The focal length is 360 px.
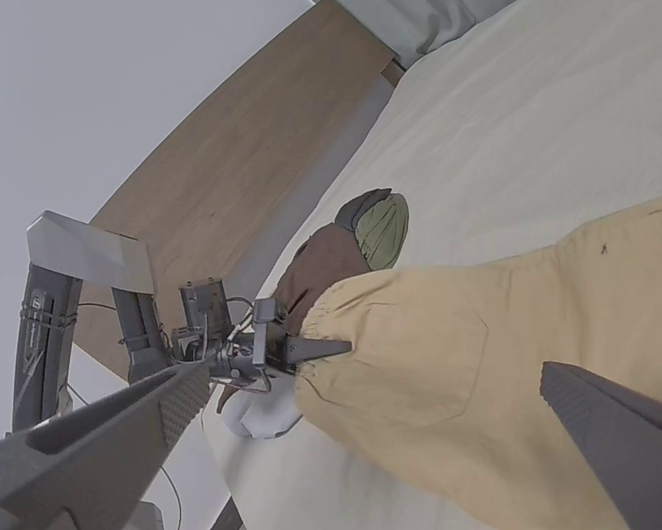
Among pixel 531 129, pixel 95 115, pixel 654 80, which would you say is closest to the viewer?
pixel 654 80

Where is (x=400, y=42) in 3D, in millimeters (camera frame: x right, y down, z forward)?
(264, -865, 1212)

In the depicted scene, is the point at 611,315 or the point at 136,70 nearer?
the point at 611,315

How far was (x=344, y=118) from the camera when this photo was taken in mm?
1227

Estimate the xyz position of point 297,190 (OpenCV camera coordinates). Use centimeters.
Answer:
(-11.0, -23.6, 114.3)

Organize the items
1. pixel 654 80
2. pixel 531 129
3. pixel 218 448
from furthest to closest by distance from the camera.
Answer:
pixel 218 448 → pixel 531 129 → pixel 654 80

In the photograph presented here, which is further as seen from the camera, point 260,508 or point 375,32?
point 375,32

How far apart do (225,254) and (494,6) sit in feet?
3.977

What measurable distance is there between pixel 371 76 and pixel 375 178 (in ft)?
2.254

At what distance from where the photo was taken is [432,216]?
1.793 ft

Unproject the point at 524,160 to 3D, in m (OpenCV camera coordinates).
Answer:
(0.262, -0.135, 0.427)

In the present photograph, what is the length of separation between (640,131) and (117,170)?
3.933ft

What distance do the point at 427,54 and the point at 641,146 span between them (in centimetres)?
119.4

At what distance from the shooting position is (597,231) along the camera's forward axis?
0.839 ft

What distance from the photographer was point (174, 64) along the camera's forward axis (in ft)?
3.410

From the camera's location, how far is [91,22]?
3.000 ft

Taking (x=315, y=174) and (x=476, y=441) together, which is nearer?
(x=476, y=441)

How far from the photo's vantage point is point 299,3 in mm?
1231

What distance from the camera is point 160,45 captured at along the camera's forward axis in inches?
39.99

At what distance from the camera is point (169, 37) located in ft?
3.372

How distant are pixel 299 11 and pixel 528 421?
5.045 feet

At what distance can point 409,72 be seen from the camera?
124.4 cm

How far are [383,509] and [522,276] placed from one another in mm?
256
